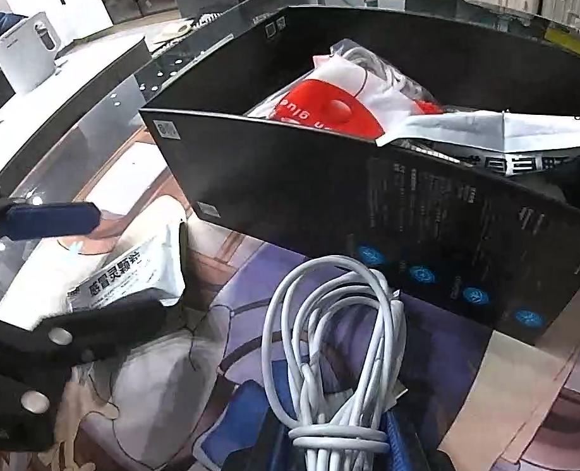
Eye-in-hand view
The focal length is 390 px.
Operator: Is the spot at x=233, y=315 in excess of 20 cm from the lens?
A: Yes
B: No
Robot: B
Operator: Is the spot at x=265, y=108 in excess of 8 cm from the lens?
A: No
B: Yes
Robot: B
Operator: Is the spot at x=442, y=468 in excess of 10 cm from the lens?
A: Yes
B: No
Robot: B
